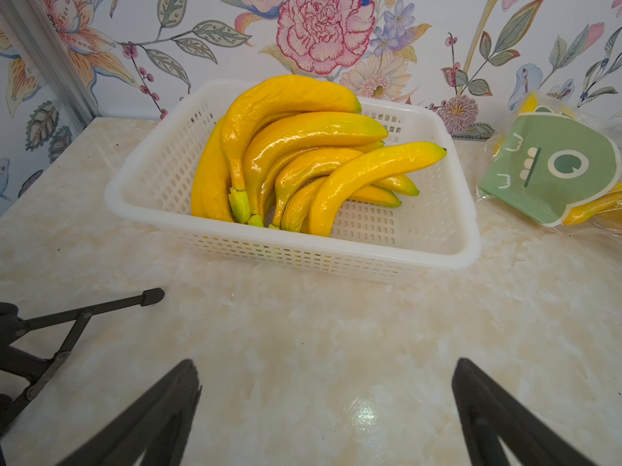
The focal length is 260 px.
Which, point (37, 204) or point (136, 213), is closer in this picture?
point (136, 213)

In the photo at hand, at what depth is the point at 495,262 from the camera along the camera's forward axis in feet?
1.121

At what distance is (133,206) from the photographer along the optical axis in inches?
9.36

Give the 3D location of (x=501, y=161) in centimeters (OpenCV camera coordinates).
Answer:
(30.6, -10.7, 39.8)

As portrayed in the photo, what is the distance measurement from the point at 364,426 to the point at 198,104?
39.7cm

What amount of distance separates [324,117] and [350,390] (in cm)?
27.4

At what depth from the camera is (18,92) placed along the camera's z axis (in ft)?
1.372

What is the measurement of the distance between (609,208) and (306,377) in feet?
1.450

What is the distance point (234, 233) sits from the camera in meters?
0.225

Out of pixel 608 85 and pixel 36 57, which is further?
pixel 608 85

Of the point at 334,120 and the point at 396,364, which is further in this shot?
the point at 334,120

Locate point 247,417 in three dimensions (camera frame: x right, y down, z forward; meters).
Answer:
(-0.055, 0.151, 0.237)

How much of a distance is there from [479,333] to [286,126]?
309mm

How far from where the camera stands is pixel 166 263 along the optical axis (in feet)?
1.063

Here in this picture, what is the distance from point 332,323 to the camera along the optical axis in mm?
287

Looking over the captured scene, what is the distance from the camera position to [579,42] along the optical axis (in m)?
0.420

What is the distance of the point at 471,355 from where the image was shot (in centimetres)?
27.1

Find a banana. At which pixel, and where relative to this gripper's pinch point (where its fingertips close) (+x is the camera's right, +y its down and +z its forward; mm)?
[610, 197], offset (392, -92, 225)

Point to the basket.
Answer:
(320, 254)
